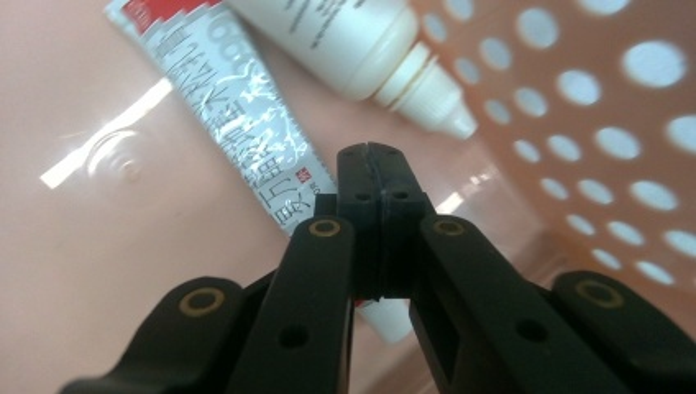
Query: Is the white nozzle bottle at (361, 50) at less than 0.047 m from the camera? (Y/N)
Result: N
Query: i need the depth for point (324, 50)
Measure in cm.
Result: about 9.6 cm
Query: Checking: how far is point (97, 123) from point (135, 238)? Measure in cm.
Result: about 3.8 cm
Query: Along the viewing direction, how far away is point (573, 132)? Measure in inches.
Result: about 3.3 in
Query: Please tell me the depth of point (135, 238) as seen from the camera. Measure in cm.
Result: about 11.7 cm
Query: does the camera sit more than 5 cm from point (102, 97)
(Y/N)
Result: Y
